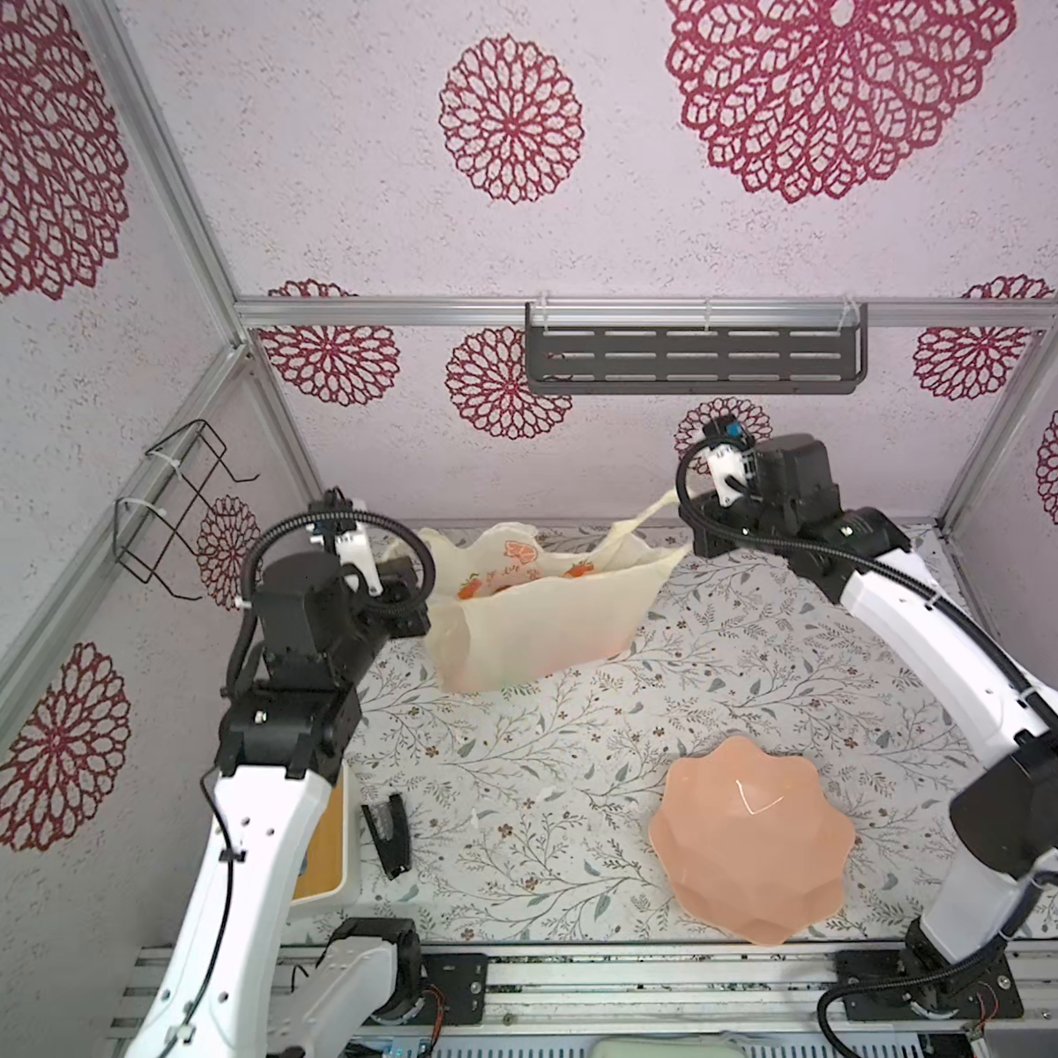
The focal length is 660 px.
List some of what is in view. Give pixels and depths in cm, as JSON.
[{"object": "pink scalloped bowl", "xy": [736, 816], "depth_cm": 89.1}]
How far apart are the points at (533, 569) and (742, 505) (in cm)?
37.2
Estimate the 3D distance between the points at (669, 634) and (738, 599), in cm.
14.4
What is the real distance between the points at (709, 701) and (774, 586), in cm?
26.6
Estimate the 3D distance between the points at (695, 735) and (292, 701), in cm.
61.5
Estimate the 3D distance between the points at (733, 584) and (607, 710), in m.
0.329
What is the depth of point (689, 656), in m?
1.055
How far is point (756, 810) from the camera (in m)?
0.886
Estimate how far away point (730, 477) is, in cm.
69.6
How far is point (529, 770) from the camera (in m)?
0.931
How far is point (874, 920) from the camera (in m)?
0.811
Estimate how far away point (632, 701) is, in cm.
100.4
